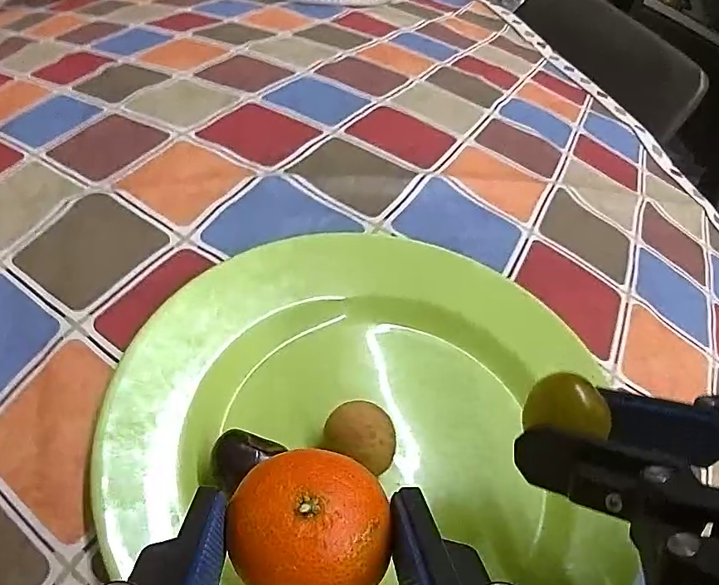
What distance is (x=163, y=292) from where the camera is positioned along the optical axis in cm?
23.1

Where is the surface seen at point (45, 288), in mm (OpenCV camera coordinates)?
(-155, -7, 220)

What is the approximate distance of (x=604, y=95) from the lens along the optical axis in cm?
56.3

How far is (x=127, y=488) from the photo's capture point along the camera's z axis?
0.15 metres

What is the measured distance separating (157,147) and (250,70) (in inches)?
5.69

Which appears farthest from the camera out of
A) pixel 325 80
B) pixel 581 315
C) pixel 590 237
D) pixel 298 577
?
pixel 325 80

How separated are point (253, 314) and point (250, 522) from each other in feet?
0.41

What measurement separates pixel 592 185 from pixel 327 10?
1.309ft

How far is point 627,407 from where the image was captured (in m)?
0.14

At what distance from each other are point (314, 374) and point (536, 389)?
0.10 meters

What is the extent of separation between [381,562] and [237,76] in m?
0.40

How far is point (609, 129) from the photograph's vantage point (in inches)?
19.49

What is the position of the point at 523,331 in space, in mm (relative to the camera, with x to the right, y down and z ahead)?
(78, 17, 234)

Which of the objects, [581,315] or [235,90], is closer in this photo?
[581,315]

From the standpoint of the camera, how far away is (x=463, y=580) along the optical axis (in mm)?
81

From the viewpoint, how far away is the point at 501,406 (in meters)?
0.22

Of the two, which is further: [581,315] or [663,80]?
[663,80]

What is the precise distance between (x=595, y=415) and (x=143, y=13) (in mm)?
622

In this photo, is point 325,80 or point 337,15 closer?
point 325,80

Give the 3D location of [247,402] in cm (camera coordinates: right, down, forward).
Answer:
(-4.4, 4.3, 19.3)

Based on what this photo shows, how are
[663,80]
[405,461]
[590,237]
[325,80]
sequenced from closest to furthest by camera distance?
1. [405,461]
2. [590,237]
3. [325,80]
4. [663,80]

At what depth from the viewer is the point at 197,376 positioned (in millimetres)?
187

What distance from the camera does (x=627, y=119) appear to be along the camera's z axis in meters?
0.53
